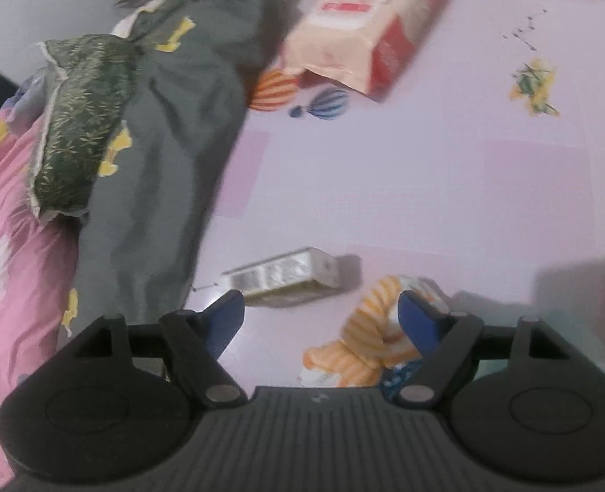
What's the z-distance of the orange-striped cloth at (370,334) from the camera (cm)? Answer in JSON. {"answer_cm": 19.2}
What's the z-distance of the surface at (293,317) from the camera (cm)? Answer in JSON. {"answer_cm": 26.1}
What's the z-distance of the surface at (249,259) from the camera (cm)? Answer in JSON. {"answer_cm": 29.2}
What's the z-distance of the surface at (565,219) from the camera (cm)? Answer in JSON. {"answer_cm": 18.0}
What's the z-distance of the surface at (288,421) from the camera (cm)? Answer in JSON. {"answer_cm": 5.1}
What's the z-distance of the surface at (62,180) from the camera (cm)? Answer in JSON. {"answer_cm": 37.2}
